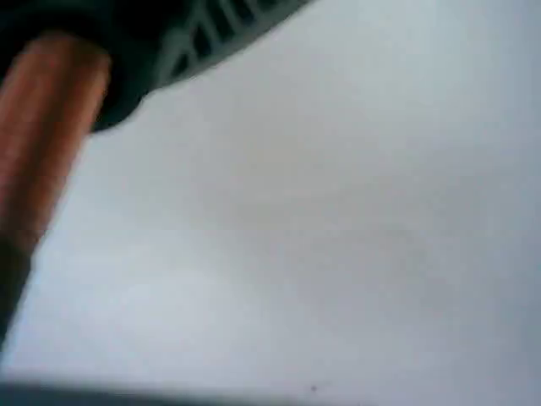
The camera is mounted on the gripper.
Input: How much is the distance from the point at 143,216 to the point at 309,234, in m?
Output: approx. 0.070 metres
